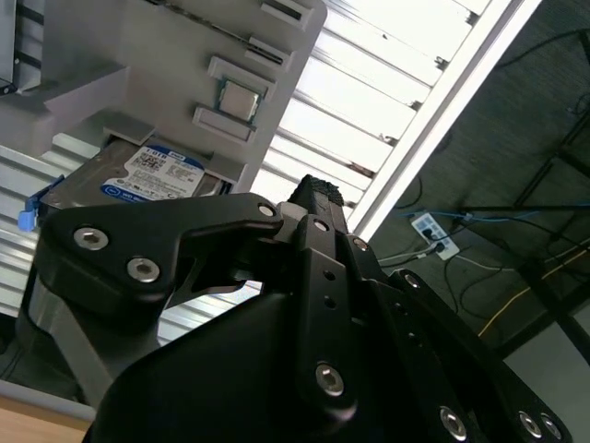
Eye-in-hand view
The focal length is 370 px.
Along the camera's viewing axis, the disk @ <151, 176> is 0.300 m out.
Of pixel <150, 44> and pixel <503, 197>, the one sitting further away is pixel <503, 197>.
From the camera's viewpoint, the closer of pixel <400, 106> and pixel <566, 355> is pixel <400, 106>.
The distance between the lens and pixel <279, 84> is 0.327 m.
Measured from the camera, pixel <88, 93> is 0.274 m away.
As the crow flies, pixel <566, 355> to the disk @ <151, 176> is 1.758 m.
The distance from the camera to pixel <364, 135> comes out to 0.358 m.
